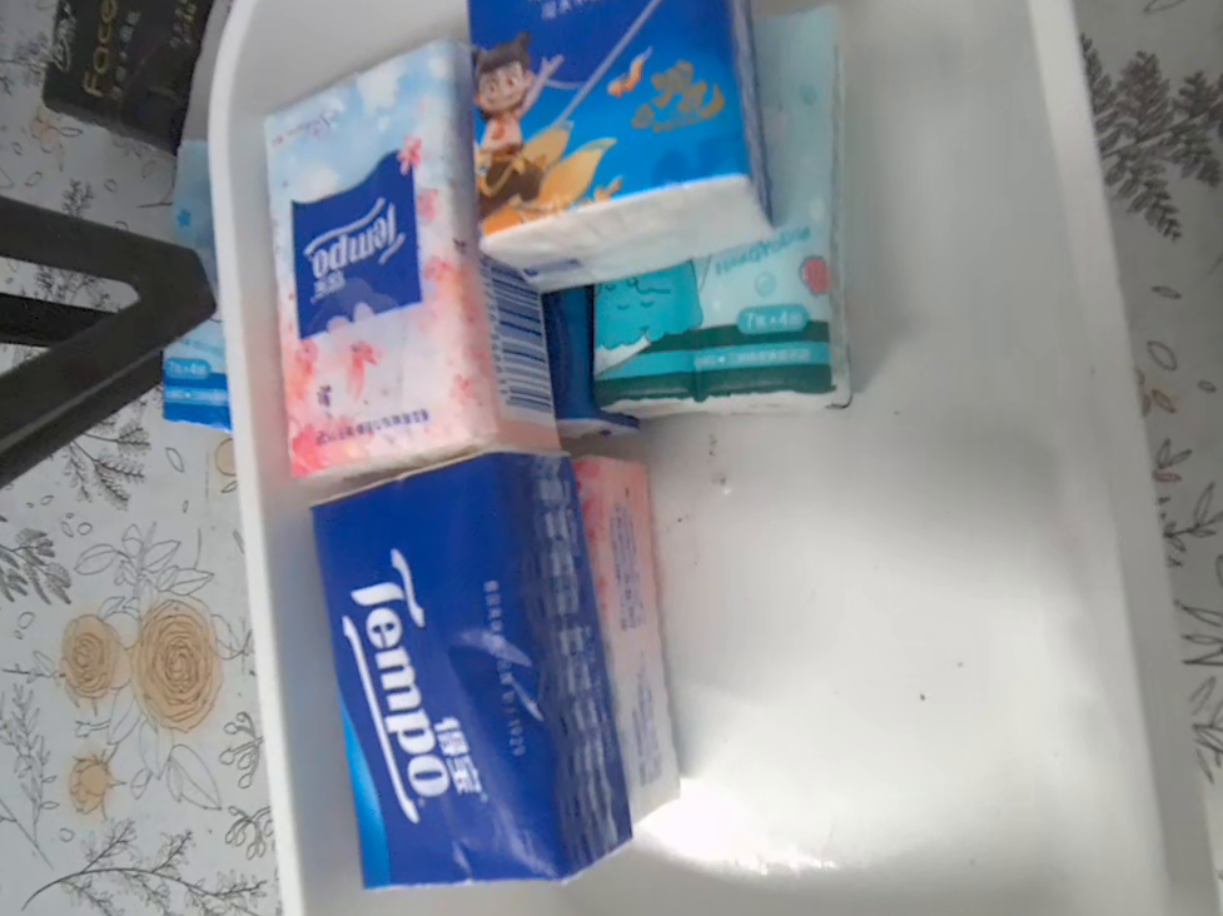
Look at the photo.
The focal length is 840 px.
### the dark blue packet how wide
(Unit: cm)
Approx. 5.3 cm.

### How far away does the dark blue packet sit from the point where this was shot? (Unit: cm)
Approx. 15.1 cm.

